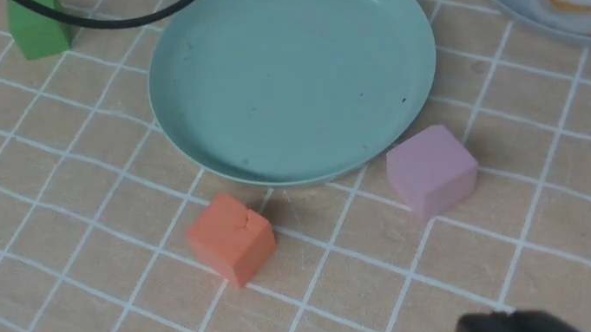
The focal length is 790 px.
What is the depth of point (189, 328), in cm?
46.7
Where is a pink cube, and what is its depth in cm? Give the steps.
Location: (430, 163)
Endpoints: (398, 194), (465, 149)
Size in the image = √((465 − 398)² + (194 − 149)²) = 81 px
Actual size ≈ 4.5 cm
Depth = focal length × actual size ÷ size in the image = 790 × 4.5 ÷ 81 = 43.9 cm
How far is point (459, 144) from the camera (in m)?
0.45
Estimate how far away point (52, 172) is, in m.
0.55
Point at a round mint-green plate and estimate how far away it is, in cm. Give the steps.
Location: (294, 63)
Endpoints: (150, 71), (434, 71)
Size in the image = 434 − 150 = 284 px
Actual size ≈ 19.0 cm
Depth = focal length × actual size ÷ size in the image = 790 × 19.0 ÷ 284 = 52.9 cm
